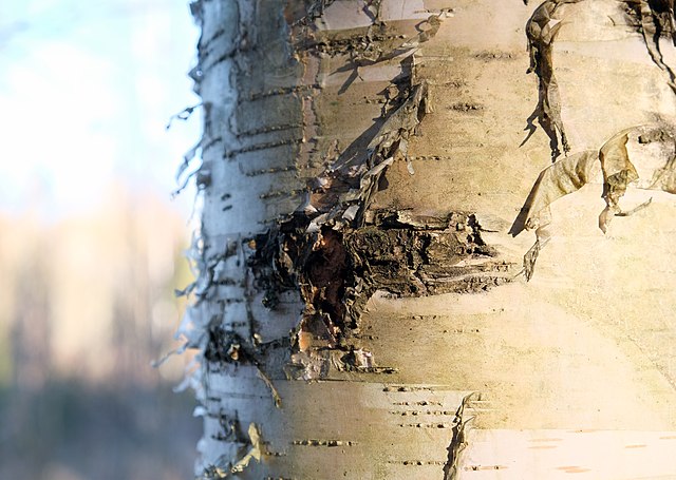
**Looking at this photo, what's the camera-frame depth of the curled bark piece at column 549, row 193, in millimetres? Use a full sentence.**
The distance between the lens and the curled bark piece at column 549, row 193 is 478 mm.

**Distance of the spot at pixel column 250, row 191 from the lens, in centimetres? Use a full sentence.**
The estimated depth of the spot at pixel column 250, row 191 from the camera is 53.8 cm.

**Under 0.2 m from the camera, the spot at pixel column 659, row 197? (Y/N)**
N

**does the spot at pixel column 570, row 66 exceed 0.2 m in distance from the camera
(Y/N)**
Y

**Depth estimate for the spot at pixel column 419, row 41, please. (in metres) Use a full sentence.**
The spot at pixel column 419, row 41 is at a depth of 0.493 m.

